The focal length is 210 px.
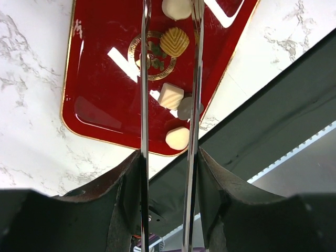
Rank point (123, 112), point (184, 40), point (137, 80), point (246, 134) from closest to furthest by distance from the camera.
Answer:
point (184, 40) → point (137, 80) → point (123, 112) → point (246, 134)

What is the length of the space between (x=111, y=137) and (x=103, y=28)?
5.18 inches

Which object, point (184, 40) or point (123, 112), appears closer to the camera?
point (184, 40)

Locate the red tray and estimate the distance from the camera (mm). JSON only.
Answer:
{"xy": [100, 79], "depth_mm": 245}

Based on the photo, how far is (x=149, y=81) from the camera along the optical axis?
0.820 feet

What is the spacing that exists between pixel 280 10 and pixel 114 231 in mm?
264

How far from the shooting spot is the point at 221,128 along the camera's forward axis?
11.55 inches

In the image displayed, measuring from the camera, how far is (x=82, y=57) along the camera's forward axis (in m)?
0.230

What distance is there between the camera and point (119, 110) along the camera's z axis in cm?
26.6

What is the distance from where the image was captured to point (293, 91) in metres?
0.271

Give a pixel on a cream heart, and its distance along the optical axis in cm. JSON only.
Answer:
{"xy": [178, 137], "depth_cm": 27.3}

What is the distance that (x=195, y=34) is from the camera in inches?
8.60

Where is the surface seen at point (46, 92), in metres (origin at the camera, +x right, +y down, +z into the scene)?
(-0.153, -0.042, 0.250)

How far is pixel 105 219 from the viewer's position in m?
0.062

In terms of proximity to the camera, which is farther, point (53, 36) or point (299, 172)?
point (299, 172)

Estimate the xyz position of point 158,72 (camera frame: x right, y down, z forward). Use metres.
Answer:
(-0.015, -0.065, 0.246)

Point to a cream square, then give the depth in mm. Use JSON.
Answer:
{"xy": [170, 96], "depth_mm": 245}

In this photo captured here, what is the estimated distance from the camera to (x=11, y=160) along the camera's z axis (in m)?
0.296

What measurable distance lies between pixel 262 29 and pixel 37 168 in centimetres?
35.8

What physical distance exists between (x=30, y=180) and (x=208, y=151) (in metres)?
0.280
